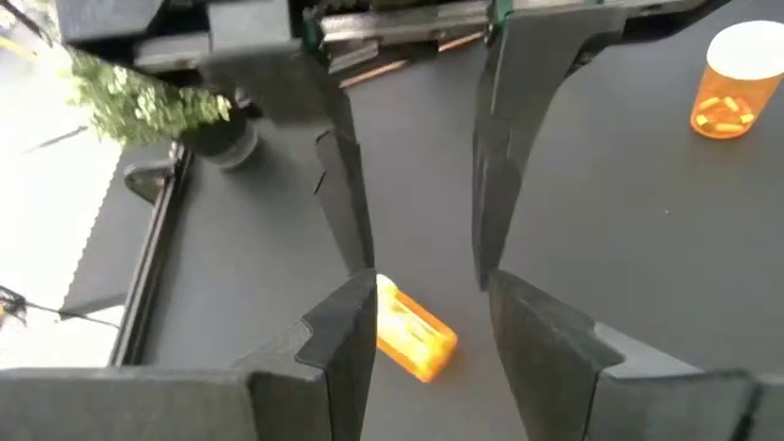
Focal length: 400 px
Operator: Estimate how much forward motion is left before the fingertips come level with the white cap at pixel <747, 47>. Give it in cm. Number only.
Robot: 18
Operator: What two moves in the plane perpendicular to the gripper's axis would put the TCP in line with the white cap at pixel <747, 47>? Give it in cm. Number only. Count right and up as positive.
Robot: 22, 8
